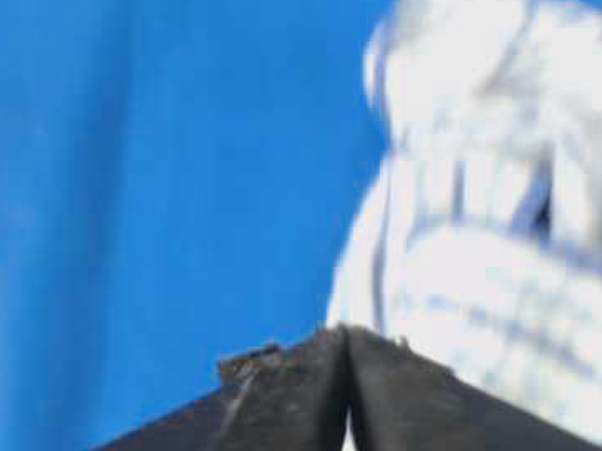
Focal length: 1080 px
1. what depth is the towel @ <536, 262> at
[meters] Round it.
Roughly 0.35 m from the viewpoint.
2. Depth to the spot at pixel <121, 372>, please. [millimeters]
353 mm, roughly.
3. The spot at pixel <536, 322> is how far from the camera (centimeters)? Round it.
Maybe 34 cm.
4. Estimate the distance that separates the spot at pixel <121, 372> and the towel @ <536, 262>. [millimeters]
143 mm or so.
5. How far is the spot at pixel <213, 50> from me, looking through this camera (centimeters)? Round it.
Close to 41 cm.
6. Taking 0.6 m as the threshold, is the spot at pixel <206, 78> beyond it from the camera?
No
